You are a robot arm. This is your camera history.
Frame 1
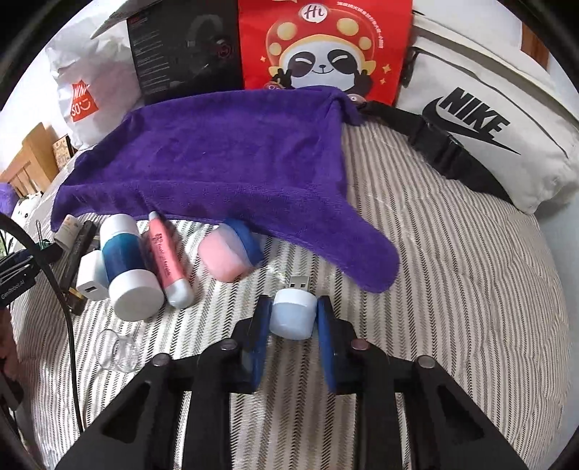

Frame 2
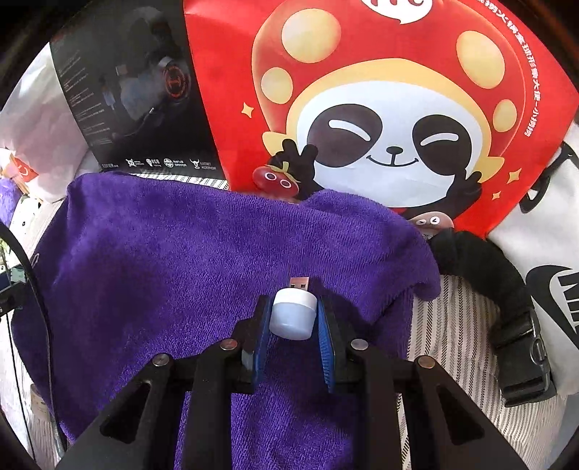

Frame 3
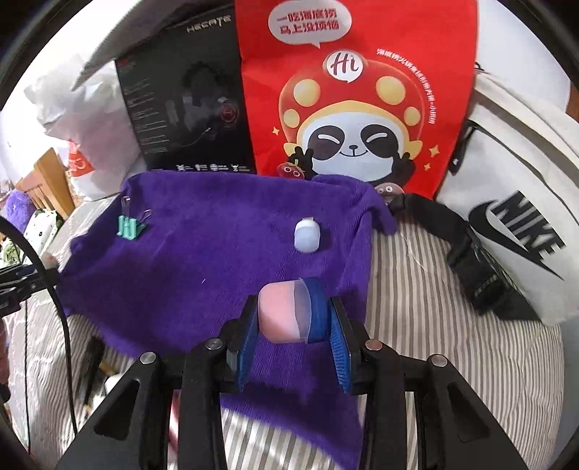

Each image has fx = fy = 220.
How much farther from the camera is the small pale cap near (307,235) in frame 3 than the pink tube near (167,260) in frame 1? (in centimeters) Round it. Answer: 6 centimetres
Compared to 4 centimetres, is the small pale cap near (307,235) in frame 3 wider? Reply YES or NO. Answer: NO
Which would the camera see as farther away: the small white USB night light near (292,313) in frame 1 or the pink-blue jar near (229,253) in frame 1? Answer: The pink-blue jar
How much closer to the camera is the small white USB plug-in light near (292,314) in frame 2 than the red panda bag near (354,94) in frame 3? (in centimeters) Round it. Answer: 6 centimetres
